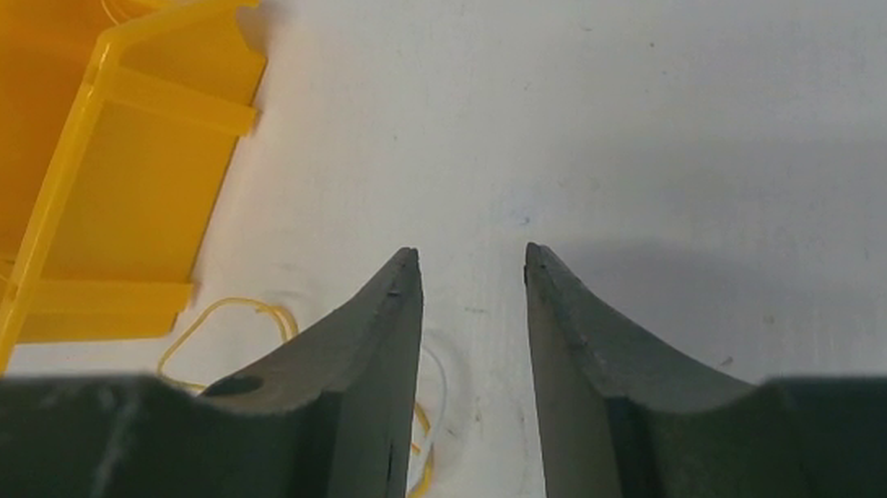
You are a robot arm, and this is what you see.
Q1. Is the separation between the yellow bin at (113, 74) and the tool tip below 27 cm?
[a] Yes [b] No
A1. a

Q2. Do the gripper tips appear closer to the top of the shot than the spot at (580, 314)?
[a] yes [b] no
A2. a

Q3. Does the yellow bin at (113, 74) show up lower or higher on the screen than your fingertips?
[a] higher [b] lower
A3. a

